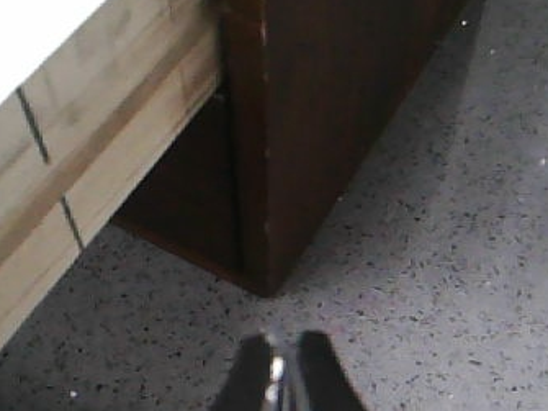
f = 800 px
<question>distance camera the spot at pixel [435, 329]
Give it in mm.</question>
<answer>314 mm</answer>
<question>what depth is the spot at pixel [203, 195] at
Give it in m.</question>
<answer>0.283 m</answer>
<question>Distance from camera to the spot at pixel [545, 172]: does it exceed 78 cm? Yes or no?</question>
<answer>No</answer>
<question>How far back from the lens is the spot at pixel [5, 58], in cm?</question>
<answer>15.8 cm</answer>
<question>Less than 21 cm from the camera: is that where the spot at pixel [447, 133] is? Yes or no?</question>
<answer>No</answer>
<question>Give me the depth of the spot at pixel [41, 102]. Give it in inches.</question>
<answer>6.4 in</answer>
